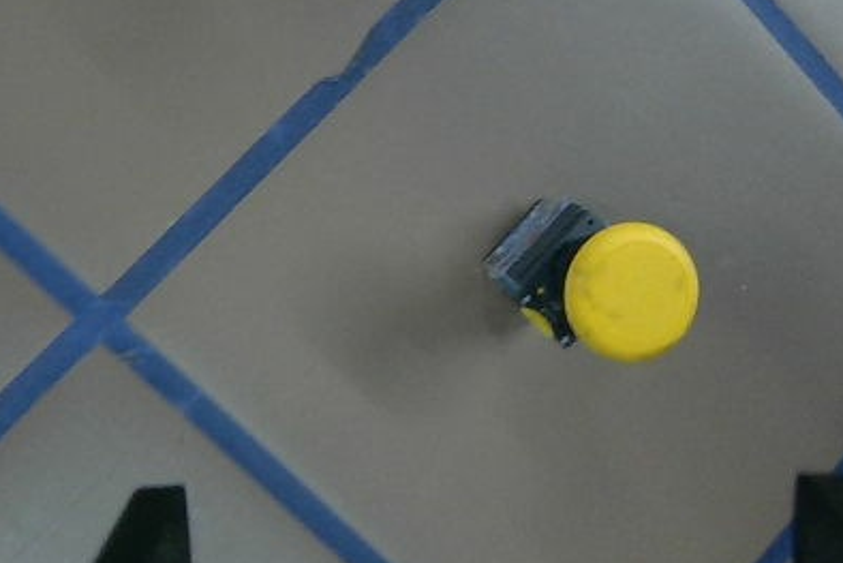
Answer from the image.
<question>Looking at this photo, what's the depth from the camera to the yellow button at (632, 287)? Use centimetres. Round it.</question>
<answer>27</answer>
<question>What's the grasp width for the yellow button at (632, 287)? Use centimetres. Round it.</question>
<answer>4</answer>
